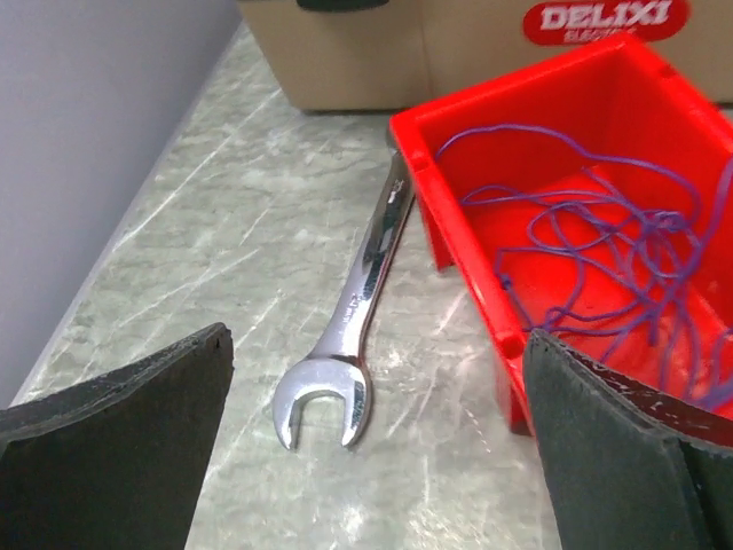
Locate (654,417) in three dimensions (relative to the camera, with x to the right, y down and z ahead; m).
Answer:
(0.048, 0.024, 0.079)

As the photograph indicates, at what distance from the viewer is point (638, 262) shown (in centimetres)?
23.8

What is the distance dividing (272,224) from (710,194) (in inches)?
9.24

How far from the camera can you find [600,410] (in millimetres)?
89

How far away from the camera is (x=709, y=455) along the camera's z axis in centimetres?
5.8

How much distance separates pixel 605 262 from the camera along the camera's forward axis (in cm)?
24.4

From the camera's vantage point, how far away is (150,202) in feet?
1.17

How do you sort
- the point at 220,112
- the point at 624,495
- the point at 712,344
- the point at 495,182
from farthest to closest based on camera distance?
the point at 220,112 → the point at 495,182 → the point at 712,344 → the point at 624,495

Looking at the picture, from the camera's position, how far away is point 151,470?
103 mm

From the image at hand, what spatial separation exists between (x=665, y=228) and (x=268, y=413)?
0.686 ft

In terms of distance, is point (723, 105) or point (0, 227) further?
point (0, 227)

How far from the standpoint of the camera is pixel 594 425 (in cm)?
9.2

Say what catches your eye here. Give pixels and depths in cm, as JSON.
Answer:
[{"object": "silver wrench", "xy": [354, 311], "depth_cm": 26.1}]

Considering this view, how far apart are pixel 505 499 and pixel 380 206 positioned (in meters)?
0.17

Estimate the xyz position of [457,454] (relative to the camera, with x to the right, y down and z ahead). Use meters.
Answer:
(0.041, 0.080, 0.217)

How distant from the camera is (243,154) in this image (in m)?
0.36

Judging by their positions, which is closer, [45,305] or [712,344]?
[712,344]

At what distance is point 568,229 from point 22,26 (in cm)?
35.1
